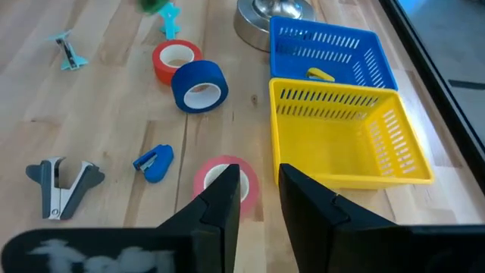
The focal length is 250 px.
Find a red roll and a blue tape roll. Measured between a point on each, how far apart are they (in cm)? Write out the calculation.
Red roll: at (179, 50), depth ≈ 32.4 cm
Blue tape roll: at (198, 75), depth ≈ 25.5 cm
Difference across the image ≈ 6.2 cm
Depth difference = 32.4 - 25.5 = 6.9 cm
Distance = √(difference across the image² + depth difference²) = √(6.2² + 6.9²) = 9.3 cm
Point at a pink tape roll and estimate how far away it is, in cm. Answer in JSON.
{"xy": [216, 165], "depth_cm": 24.1}
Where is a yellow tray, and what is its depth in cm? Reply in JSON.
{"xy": [344, 136], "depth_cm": 31.0}
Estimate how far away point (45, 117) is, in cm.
27.0
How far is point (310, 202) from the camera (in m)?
0.077
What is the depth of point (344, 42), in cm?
35.5
